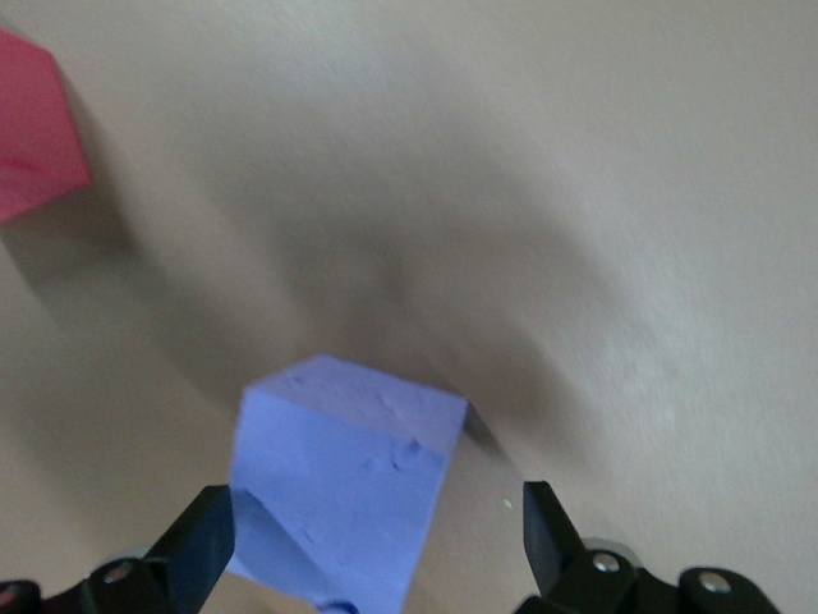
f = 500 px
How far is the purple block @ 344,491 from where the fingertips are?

32 millimetres.

